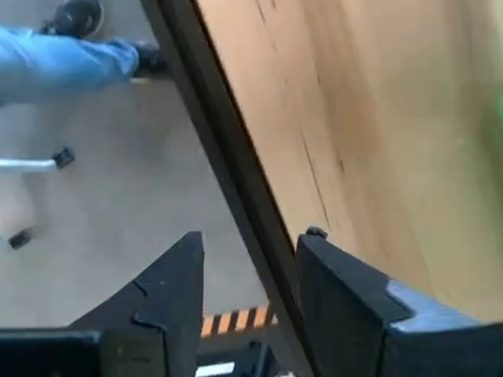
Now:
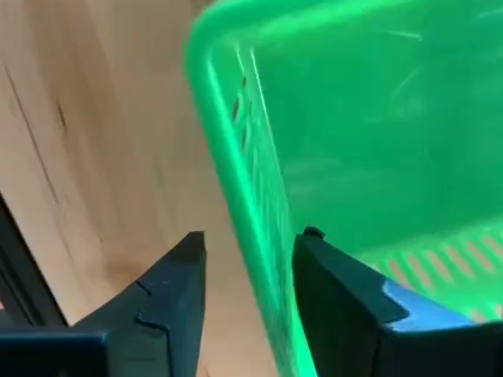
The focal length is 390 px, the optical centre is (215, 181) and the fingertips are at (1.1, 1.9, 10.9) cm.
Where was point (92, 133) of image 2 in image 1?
[365, 175]
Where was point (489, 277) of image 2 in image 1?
out of view
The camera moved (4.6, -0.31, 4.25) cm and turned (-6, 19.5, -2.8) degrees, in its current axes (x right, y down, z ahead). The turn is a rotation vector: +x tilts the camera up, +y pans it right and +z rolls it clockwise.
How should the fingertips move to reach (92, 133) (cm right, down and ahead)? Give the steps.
Match in image 1: (365, 175)
Lens distortion: small
Without the rotation = (365, 175) rotated by (6, -19.5, 2.8) degrees = (227, 139)
Shift in x = 227 − 92 = 135 px
Pixels from centre = 227 − 215 = 12 px
Depth = (focal length × move right − pixels from centre × move ahead) / shift = (390 × 4.6 − 12 × 4.25) / 135 = (1794 − 51) / 135 = 1743 / 135 = 12.9 cm
Right of the camera = (x − centre x) × depth / focal length = (92 − 215) × 12.9 / 390 = -4.1 cm
Down from the camera = (y − centre y) × depth / focal length = (133 − 181) × 12.9 / 390 = -1.6 cm
From the fingertips = (right, down, depth) − fingertips = (-4.1, -1.6, 12.9) − (1.1, 1.9, 10.9) = (-5.2, -3.5, 2.0) cm
Between the fingers? no
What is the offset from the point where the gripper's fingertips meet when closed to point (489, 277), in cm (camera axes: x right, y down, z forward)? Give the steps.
Match in image 1: out of view, so can't triangulate
Depth ≈ 14.7 cm
Right of the camera ≈ 10.5 cm
Down from the camera ≈ 3.7 cm
From the fingertips = (right, down, depth) − fingertips = (10.5, 3.7, 14.7) − (1.1, 1.9, 10.9) = (9.4, 1.8, 3.8) cm
Between the fingers? no
